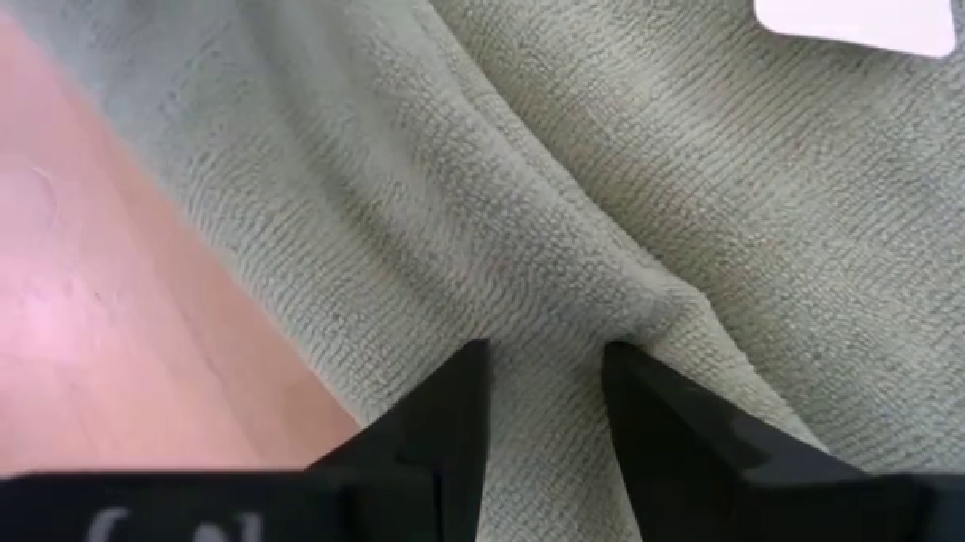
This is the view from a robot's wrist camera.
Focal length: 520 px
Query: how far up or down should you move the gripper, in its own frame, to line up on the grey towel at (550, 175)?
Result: up 40 mm
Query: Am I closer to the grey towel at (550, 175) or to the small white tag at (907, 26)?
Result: grey towel
